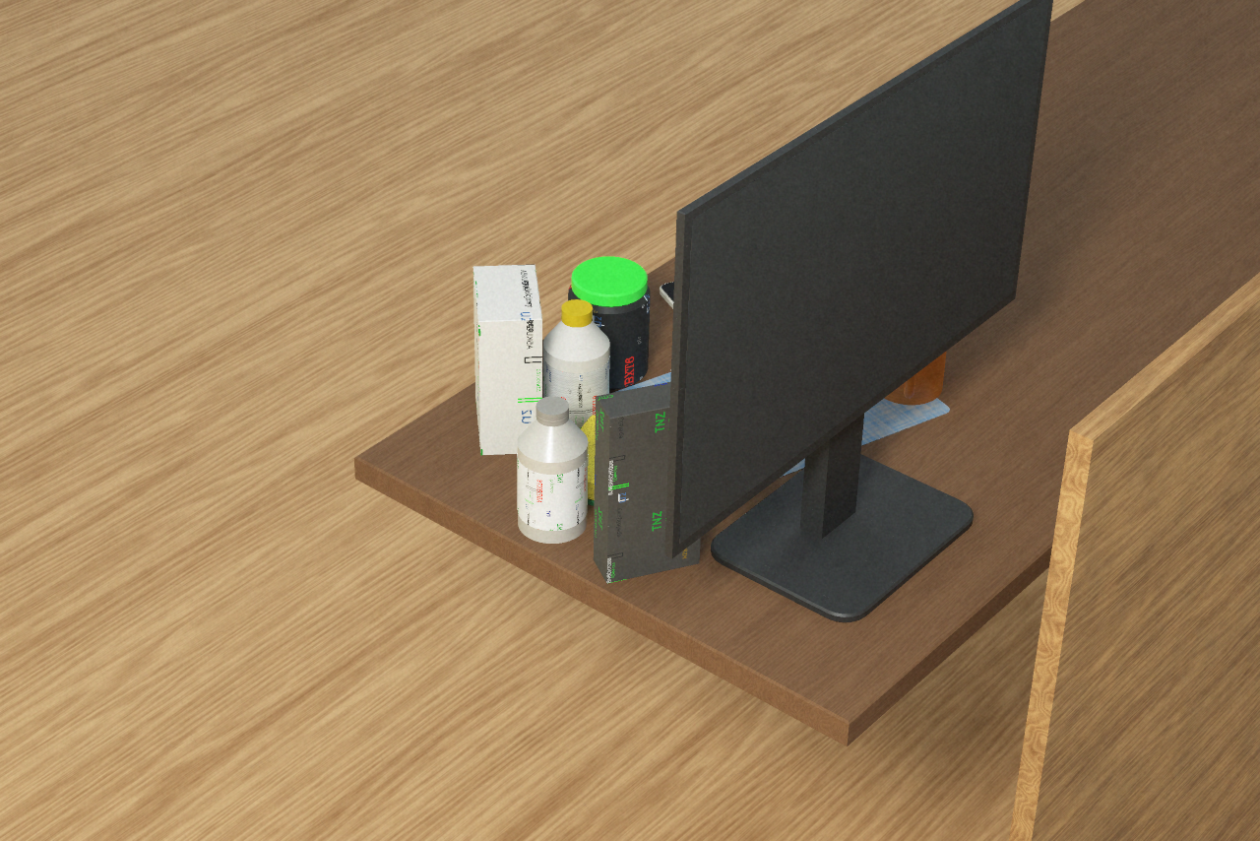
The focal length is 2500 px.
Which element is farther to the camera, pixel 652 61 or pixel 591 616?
pixel 652 61

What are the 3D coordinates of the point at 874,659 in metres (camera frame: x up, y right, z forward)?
(-0.210, 0.215, 2.198)

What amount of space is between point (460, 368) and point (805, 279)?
1.826m

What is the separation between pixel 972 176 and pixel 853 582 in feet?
1.254

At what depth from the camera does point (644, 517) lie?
7.375 ft

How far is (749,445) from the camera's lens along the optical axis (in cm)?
211.8

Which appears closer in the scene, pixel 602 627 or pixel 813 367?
pixel 813 367

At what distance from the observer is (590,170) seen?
172.44 inches

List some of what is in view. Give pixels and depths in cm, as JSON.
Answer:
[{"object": "jar", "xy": [617, 312], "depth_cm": 247.4}, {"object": "bottle", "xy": [552, 475], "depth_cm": 227.9}]

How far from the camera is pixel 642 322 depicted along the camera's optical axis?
2498 mm

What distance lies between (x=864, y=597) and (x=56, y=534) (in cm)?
161.2

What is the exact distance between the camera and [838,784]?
312.0 centimetres

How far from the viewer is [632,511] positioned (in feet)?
7.346

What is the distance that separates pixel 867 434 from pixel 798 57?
2.385 meters

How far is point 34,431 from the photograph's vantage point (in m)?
3.704

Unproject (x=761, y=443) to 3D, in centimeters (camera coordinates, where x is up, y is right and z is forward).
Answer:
(-2.0, 11.2, 213.3)

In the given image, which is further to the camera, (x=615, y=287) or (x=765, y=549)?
(x=615, y=287)

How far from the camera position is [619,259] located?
2520mm
